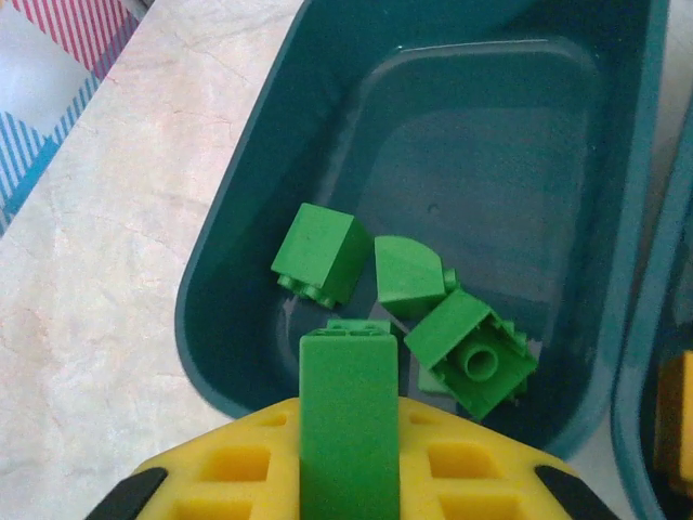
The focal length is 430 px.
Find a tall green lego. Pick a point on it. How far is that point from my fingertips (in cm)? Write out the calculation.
Where the fingertips would meet: pixel (348, 421), depth ≈ 9.3 cm
Tall green lego: pixel (349, 412), depth ≈ 6.7 cm
Ahead = object depth - fingertip depth = 6.7 - 9.3 = -2.6 cm
Right of the fingertips ≈ 0.0 cm
Down from the fingertips ≈ -1.1 cm
Total distance = sqrt(ahead^2 + right^2 + down^2) = sqrt((-2.6)^2 + 0.0^2 + (-1.1)^2) = 2.8 cm
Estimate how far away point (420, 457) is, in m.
0.066
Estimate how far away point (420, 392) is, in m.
0.191
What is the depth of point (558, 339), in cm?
17.5
